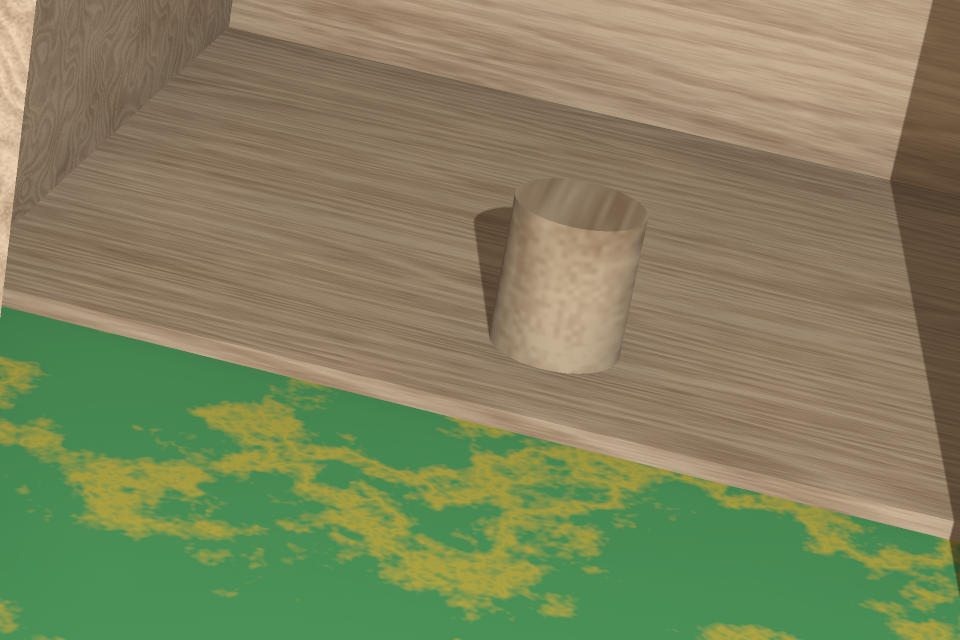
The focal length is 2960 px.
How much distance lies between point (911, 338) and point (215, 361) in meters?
0.241

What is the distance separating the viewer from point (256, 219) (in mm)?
978

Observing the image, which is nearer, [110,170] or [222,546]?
[222,546]

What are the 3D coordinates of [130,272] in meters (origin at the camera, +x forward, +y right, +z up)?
(0.920, -0.109, 0.015)

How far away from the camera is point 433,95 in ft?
3.683

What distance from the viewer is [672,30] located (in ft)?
3.671

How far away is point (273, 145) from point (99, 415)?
22.7 cm

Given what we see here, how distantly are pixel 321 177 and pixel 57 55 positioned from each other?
0.119 metres

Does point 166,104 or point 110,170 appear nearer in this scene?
point 110,170

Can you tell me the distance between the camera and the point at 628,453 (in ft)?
2.852

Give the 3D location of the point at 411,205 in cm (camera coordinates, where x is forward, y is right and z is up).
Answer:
(101.3, -2.3, 3.9)

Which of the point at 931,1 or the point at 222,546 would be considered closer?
the point at 222,546

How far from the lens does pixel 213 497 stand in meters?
0.805

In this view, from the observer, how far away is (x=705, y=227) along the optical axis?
41.01 inches

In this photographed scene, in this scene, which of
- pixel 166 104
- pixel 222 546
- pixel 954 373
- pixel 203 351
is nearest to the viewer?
pixel 222 546

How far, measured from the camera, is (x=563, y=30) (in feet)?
3.700

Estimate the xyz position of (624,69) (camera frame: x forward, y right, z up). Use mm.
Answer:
(1128, 55, 95)

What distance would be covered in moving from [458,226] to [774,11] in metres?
0.178

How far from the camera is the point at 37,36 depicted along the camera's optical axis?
3.008ft

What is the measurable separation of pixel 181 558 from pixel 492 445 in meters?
0.127

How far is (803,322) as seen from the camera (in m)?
0.976

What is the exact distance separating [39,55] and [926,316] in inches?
12.15

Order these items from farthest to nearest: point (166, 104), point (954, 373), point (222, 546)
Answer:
point (166, 104) > point (954, 373) > point (222, 546)
